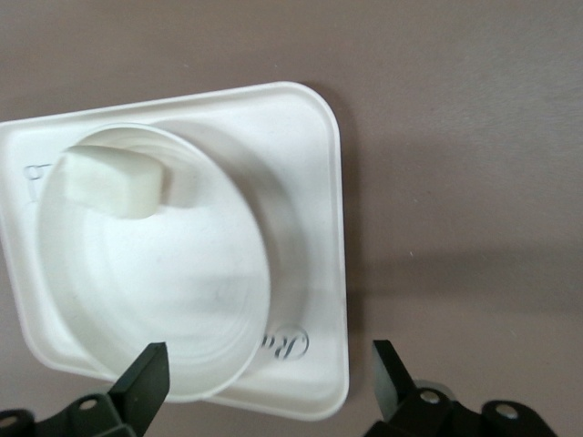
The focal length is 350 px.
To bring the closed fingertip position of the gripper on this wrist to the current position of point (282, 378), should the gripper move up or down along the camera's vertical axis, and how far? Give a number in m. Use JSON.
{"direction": "down", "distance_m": 0.053}

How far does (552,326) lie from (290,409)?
17.7cm

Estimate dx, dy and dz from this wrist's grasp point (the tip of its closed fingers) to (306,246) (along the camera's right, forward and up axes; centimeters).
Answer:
(1.9, 6.4, 4.3)

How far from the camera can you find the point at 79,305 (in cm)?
29.1

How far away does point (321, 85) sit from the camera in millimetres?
210

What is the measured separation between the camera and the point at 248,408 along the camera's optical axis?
0.265m

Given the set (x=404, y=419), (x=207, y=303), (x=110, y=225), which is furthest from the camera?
(x=110, y=225)

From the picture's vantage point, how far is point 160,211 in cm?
26.3

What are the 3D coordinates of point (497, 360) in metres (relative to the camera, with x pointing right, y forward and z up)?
(0.120, 0.205, -0.082)

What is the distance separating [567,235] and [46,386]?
1.484 feet

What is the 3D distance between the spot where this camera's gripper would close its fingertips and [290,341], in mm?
83

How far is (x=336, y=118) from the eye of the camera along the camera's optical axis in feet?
0.691

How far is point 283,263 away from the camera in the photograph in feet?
0.771

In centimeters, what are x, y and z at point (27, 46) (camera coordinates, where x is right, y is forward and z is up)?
(-21.4, 28.1, 13.9)

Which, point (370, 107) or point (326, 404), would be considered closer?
point (370, 107)

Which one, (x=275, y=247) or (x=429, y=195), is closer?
(x=429, y=195)

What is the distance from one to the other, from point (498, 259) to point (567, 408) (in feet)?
0.306

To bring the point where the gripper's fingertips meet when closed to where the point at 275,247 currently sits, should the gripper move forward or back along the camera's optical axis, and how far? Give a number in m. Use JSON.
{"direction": "forward", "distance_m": 0.071}

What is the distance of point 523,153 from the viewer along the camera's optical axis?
0.182 m

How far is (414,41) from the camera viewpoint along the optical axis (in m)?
0.189

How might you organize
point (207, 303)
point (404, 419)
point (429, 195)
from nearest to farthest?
point (404, 419)
point (429, 195)
point (207, 303)

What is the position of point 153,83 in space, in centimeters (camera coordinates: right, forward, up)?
(-10.0, 24.8, 9.7)

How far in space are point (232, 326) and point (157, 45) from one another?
20.5cm

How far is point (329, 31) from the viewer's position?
20.3 centimetres

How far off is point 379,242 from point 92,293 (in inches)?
9.48

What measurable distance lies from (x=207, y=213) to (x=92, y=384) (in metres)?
0.216

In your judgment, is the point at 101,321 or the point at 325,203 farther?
the point at 101,321
